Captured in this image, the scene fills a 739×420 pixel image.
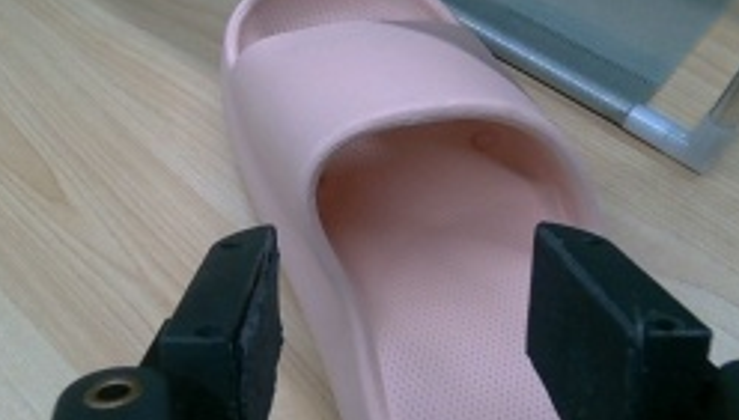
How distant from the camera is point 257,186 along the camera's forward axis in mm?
221

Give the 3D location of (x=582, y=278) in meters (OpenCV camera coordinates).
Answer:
(0.027, 0.009, 0.084)

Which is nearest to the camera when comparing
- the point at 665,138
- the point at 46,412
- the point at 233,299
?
the point at 233,299

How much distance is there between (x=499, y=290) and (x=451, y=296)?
0.59 inches

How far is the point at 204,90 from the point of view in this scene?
283mm

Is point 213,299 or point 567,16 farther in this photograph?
point 567,16

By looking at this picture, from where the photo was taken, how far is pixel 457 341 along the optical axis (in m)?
0.192

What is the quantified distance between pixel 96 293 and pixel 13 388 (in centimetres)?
4.2

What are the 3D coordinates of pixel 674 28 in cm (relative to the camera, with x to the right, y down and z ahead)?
(13.5, -8.0, 29.0)

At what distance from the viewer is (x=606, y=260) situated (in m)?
0.087

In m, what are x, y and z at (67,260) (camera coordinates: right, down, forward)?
(-0.115, 0.019, 0.243)

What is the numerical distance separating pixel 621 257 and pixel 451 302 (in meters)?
0.114

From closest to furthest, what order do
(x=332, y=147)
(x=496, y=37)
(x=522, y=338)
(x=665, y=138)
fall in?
1. (x=332, y=147)
2. (x=522, y=338)
3. (x=665, y=138)
4. (x=496, y=37)

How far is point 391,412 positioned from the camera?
18.1cm

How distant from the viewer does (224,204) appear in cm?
25.4

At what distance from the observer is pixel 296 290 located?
0.212m

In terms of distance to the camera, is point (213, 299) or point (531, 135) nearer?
point (213, 299)

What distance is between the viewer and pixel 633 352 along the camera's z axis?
7.2cm

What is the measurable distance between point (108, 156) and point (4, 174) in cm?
4.4

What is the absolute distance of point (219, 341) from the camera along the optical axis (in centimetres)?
7.1

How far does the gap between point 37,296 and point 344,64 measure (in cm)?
14.5

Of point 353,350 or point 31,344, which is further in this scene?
point 31,344

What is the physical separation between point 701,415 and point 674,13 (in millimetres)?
267
